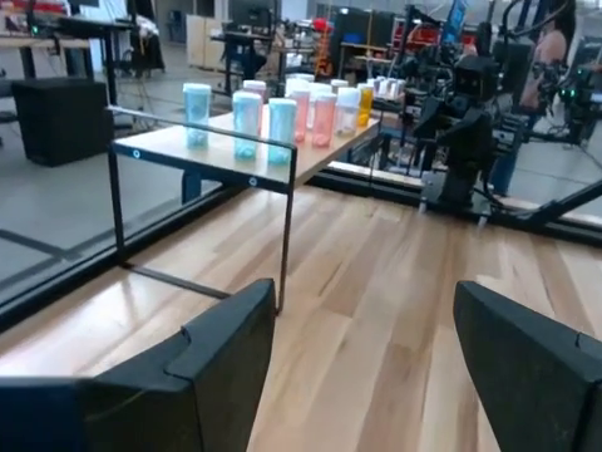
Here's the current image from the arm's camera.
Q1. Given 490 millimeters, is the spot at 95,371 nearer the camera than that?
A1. Yes.

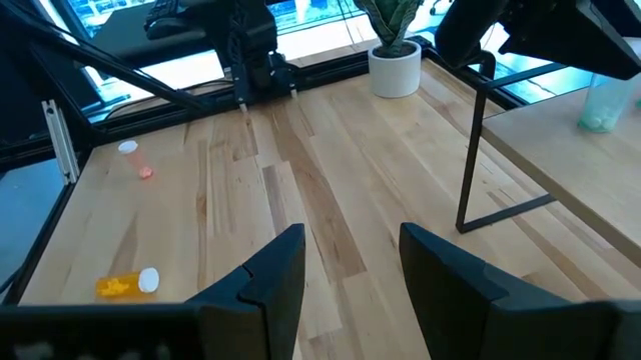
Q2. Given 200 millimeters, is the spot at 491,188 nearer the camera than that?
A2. No.

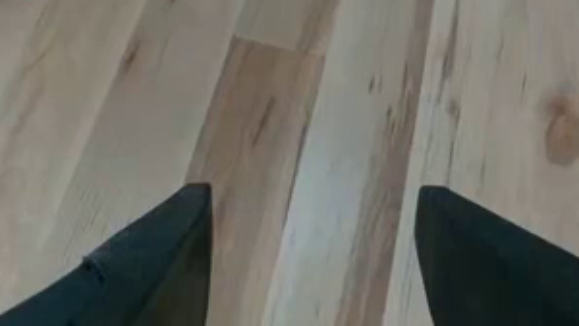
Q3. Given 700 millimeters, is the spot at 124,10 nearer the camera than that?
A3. Yes.

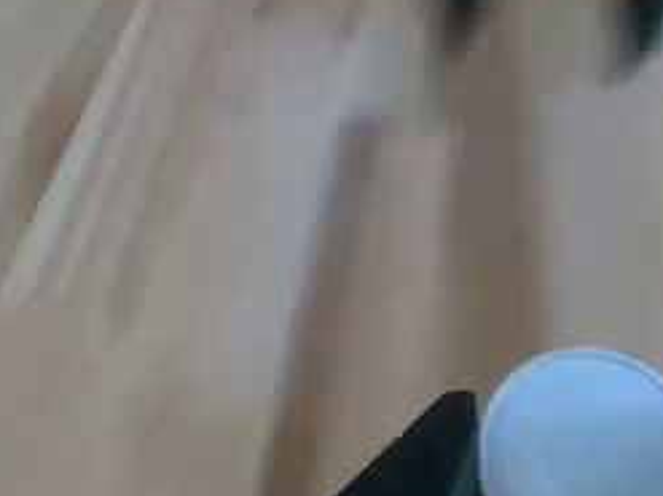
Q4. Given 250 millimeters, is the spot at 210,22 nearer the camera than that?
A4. No.

